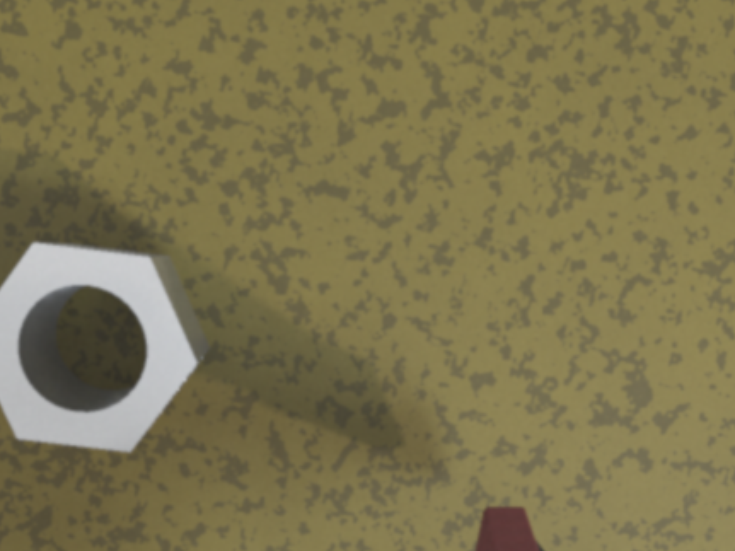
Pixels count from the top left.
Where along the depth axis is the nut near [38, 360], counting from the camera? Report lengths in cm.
Around 10.7 cm.
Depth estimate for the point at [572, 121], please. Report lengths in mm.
126 mm.
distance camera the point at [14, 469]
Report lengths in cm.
Estimated at 11.7 cm.
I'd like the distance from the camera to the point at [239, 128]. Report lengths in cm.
It's roughly 11.9 cm from the lens.
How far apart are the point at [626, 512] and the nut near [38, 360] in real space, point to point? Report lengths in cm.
That's roughly 11.4 cm.
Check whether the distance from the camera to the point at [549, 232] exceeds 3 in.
Yes.
